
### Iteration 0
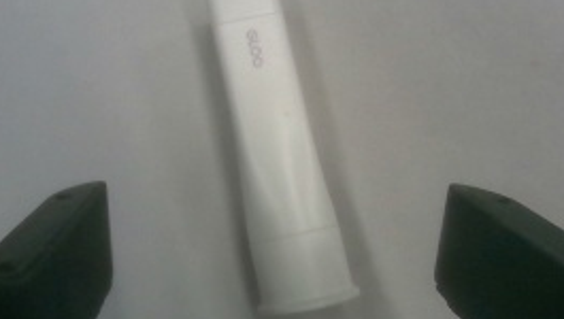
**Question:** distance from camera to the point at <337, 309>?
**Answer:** 136 millimetres or so.

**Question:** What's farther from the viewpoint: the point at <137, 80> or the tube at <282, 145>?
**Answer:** My answer is the point at <137, 80>.

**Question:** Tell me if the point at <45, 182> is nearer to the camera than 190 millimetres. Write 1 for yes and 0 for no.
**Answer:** 1


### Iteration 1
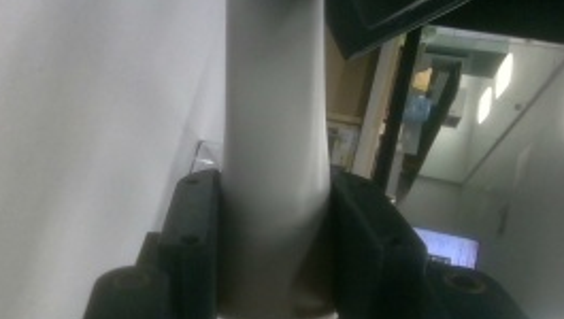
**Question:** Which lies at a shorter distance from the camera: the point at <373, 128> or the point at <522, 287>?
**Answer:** I'd say the point at <373, 128>.

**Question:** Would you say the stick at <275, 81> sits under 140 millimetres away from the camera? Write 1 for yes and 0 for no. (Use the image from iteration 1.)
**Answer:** 1

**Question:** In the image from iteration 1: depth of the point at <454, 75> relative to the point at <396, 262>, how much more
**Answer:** I'd say 3852 millimetres.

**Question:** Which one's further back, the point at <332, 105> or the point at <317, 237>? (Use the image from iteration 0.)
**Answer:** The point at <332, 105> is the farther one.

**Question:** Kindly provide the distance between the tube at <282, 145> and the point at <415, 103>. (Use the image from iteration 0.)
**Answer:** Just about 51 millimetres.

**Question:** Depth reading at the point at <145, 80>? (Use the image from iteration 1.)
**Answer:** Somewhere near 229 millimetres.

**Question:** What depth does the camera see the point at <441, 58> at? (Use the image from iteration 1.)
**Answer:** I'd say 3991 millimetres.

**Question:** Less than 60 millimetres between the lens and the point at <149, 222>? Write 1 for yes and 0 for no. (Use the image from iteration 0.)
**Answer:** 0

